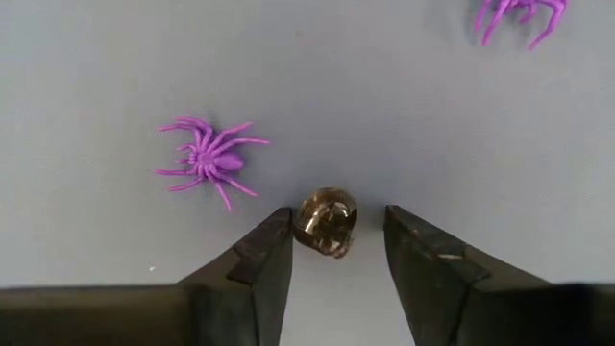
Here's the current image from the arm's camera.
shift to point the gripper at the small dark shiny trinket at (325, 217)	0.004 m left; 0.008 m up
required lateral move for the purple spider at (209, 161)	Left
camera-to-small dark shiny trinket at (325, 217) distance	0.099 m
